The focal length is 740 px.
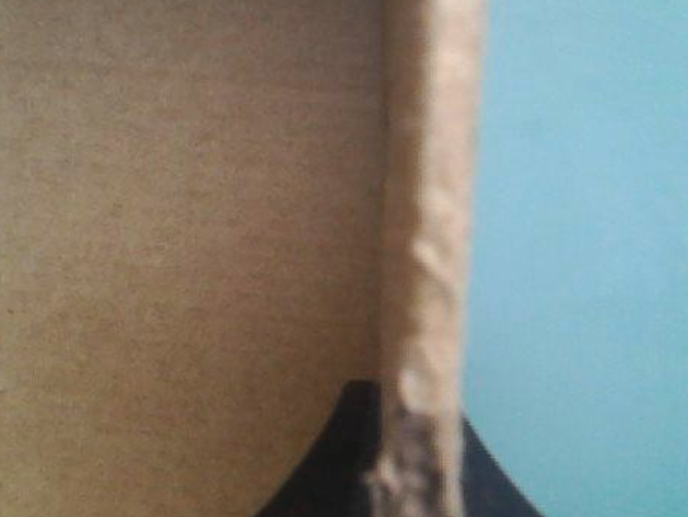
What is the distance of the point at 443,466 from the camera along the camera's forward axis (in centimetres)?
9.1

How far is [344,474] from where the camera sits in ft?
0.294

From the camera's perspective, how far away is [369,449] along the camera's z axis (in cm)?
9.5

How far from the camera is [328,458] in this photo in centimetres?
9.3

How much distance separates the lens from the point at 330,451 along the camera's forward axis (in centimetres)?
9.5
